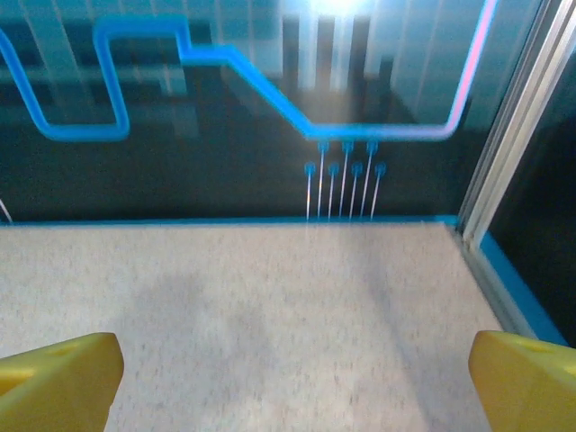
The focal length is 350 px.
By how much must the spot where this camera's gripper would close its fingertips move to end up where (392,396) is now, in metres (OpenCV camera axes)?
(0.106, 0.149, 0.270)

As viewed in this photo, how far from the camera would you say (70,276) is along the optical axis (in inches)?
19.07

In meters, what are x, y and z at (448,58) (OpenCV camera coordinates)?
(0.204, -0.207, 0.447)

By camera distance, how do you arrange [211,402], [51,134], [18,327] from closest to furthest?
[211,402] → [18,327] → [51,134]

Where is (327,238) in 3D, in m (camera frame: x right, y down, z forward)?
(0.059, 0.029, 0.552)

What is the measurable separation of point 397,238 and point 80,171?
50.2 centimetres

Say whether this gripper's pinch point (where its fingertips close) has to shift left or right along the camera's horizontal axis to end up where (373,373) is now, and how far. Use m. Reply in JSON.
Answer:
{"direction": "right", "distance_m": 0.090}

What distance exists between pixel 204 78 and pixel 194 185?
170 mm

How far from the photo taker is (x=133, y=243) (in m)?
0.539

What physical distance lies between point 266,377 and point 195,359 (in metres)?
0.083

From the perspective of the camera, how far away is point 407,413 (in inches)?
13.78

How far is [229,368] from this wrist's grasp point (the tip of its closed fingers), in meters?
0.326

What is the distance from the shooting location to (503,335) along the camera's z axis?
0.084 meters

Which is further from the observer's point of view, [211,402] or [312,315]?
[312,315]

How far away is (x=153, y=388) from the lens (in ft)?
1.203

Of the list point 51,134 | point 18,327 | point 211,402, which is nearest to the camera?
point 211,402

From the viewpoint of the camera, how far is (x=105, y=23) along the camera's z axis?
1.367 ft

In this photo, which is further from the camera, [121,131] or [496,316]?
[121,131]

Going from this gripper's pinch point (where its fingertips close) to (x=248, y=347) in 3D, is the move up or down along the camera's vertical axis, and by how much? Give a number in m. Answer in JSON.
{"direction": "down", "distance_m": 0.113}

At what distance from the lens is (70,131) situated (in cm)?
49.8

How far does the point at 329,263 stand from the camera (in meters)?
0.511

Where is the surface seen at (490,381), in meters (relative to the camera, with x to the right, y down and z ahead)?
(0.049, 0.039, 0.085)

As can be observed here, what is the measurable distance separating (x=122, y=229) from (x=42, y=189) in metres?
0.140

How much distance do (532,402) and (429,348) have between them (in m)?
0.370

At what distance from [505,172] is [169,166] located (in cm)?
49.9

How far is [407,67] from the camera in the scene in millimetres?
454

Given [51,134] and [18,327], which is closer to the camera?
[18,327]
